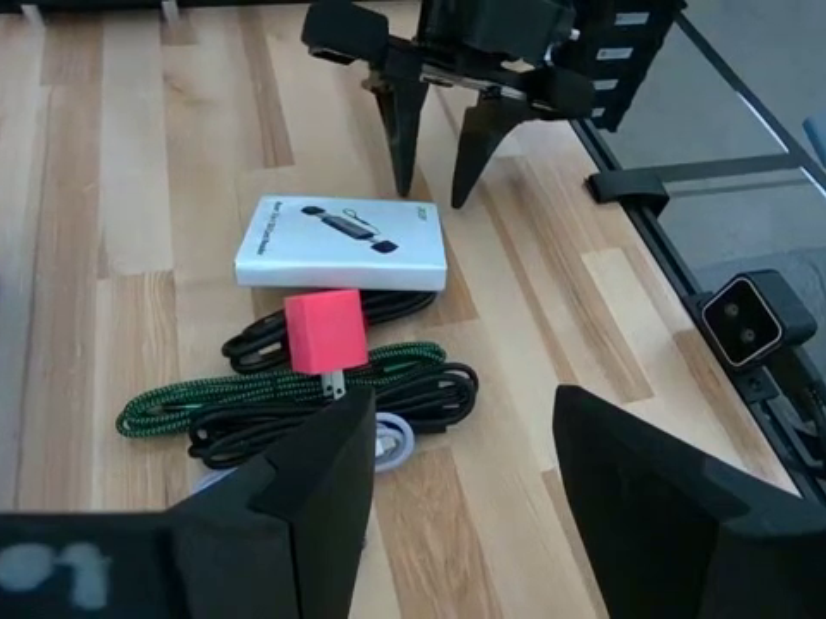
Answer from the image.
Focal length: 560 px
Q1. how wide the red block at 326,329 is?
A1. ~37 millimetres

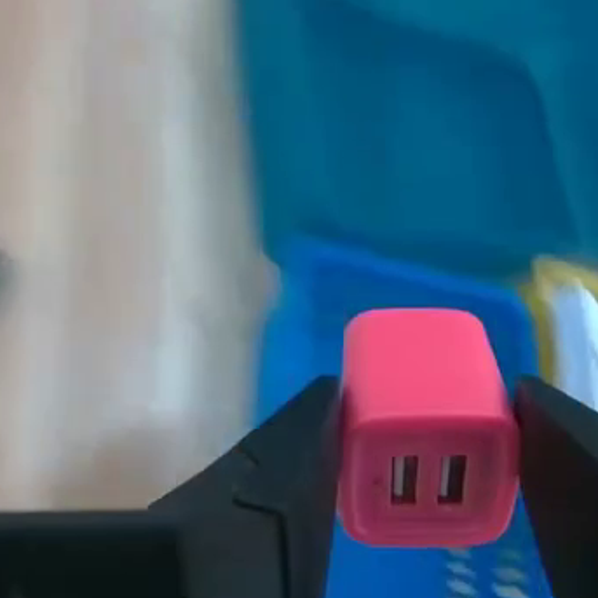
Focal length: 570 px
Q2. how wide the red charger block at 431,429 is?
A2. ~28 millimetres

